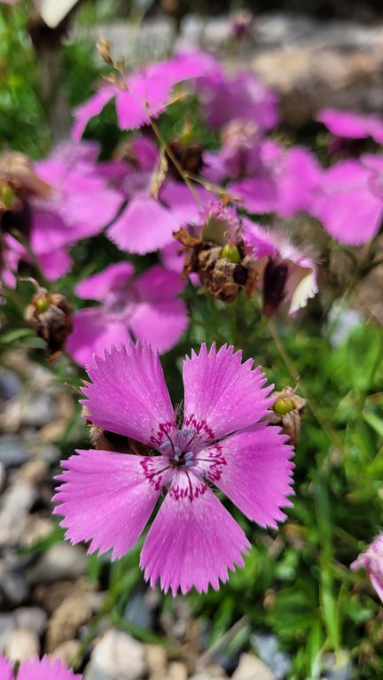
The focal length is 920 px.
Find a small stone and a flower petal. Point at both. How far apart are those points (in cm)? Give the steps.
Small stone: pixel (59, 564), depth ≈ 20.7 cm
Flower petal: pixel (191, 539), depth ≈ 13.1 cm
Difference in the image plane ≈ 3.7 cm
Depth difference = 20.7 − 13.1 = 7.6 cm
Straight-line distance = √(difference in the image plane² + depth difference²) = √(3.7² + 7.6²) = 8.5 cm
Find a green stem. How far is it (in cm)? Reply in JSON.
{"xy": [175, 161], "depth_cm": 15.0}
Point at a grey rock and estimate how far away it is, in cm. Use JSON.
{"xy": [116, 659], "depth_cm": 18.8}
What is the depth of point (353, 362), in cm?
21.7
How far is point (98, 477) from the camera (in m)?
0.13
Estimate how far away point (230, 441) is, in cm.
13.6
